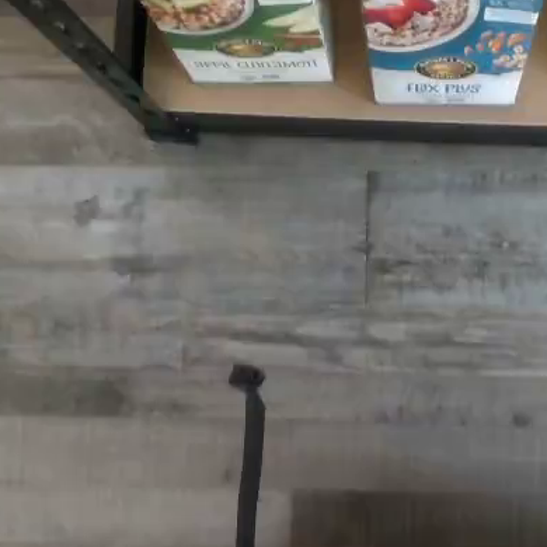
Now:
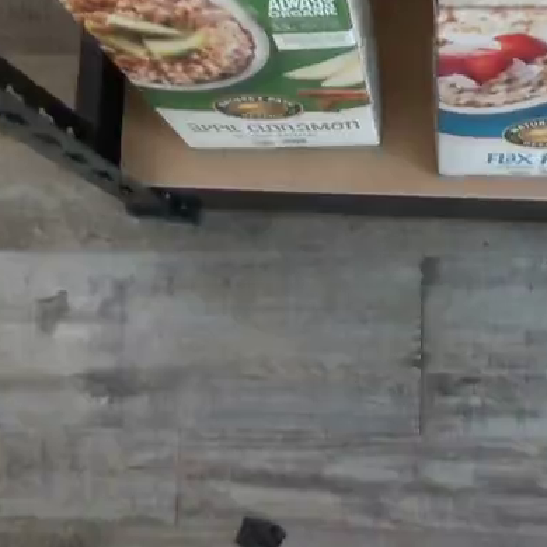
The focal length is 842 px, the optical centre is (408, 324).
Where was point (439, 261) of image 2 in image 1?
[380, 174]
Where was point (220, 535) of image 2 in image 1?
[216, 377]
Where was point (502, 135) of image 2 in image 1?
[415, 68]
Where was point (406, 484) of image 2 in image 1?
[355, 339]
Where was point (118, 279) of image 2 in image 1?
[137, 188]
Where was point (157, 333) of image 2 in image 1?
[167, 228]
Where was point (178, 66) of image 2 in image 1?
[192, 16]
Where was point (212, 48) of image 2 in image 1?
[216, 3]
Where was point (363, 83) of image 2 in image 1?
[318, 30]
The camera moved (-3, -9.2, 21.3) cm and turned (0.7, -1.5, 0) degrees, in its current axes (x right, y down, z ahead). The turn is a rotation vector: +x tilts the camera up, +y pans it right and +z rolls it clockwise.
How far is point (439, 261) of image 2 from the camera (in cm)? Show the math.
Match in image 1: (380, 174)
Lens distortion: small
Corrected for the turn = (380, 174) rotated by (-0.7, 1.5, 0) degrees = (402, 185)
Disparity in y = 185 - 261 = -76 px
Pixels from centre = 185 - 324 = -139 px
Depth = (focal length × move down - pixels from centre × move ahead) / disparity = (842 × (-9.2) - (-139) × 21.3) / (-76) = (-7746.4 - (-2960.7)) / (-76) = -4785.7 / (-76) = 63.0 cm
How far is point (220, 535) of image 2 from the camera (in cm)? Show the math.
Match in image 1: (216, 377)
Lens distortion: small
Corrected for the turn = (216, 377) rotated by (-0.7, 1.5, 0) degrees = (239, 387)
Disparity in y = 387 - 535 = -148 px
Pixels from centre = 387 - 324 = 63 px
Depth = (focal length × move down - pixels from centre × move ahead) / disparity = (842 × (-9.2) - 63 × 21.3) / (-148) = (-7746.4 - 1341.9) / (-148) = -9088.3 / (-148) = 61.4 cm
